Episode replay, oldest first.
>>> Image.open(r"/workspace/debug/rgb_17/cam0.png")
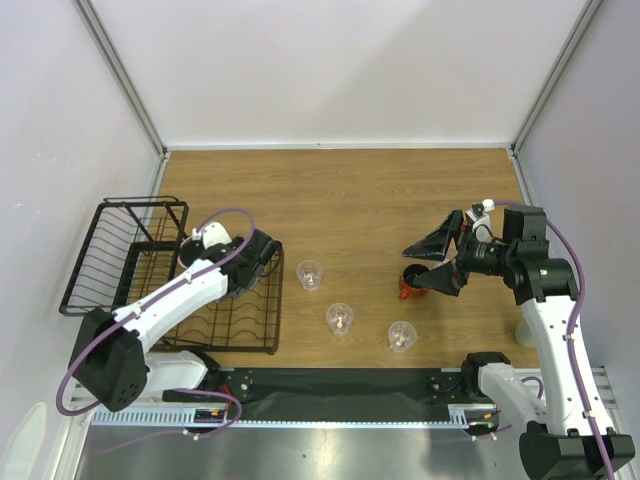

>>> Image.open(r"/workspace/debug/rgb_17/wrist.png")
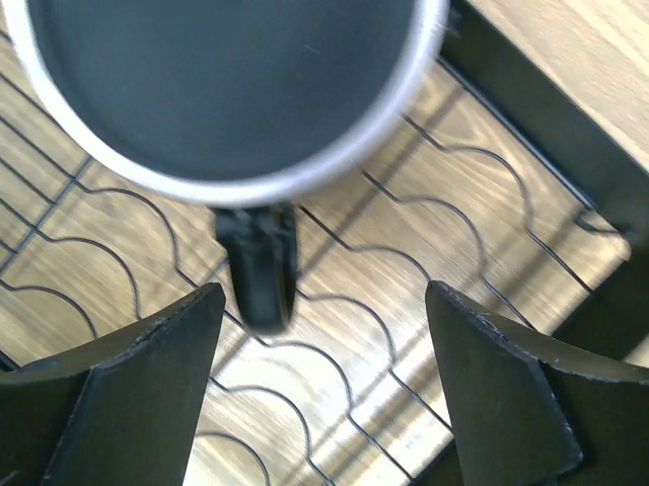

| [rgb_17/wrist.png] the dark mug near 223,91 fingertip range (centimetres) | 8 |
